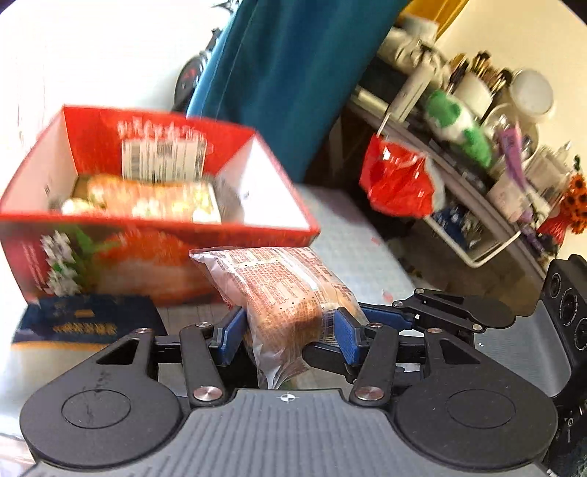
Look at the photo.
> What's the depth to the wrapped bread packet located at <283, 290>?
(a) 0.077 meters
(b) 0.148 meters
b
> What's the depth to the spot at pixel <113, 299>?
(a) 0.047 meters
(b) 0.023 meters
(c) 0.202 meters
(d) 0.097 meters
c
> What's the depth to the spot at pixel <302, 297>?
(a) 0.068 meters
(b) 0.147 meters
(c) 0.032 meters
b
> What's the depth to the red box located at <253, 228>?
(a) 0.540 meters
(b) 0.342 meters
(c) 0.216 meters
c
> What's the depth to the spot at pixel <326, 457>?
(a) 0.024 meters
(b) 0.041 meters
b
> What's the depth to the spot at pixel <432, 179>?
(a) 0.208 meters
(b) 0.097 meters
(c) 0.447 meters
c
